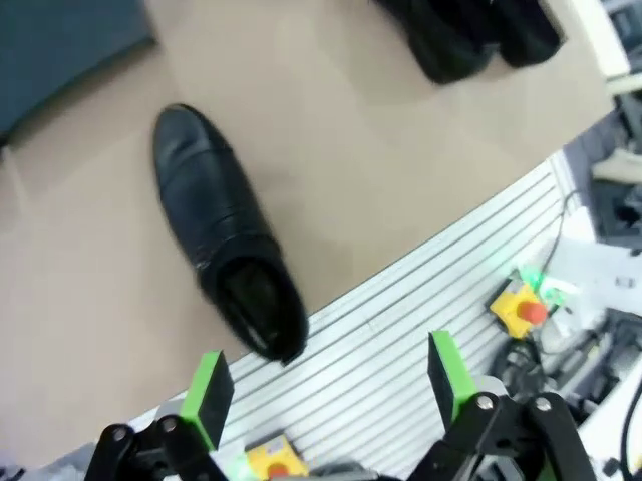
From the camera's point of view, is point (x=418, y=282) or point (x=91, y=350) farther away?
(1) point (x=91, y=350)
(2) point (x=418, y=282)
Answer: 2
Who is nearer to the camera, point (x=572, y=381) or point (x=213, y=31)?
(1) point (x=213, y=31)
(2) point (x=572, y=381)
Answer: 1
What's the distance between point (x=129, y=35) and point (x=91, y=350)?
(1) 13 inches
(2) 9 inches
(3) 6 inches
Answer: 1
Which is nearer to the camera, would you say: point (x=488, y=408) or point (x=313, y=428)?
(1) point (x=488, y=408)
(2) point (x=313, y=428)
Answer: 1
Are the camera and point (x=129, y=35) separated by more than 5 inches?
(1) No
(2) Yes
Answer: 2
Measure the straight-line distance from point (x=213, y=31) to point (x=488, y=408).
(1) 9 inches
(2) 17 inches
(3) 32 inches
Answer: 2
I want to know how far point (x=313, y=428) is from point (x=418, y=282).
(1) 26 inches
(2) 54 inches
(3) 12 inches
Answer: 3
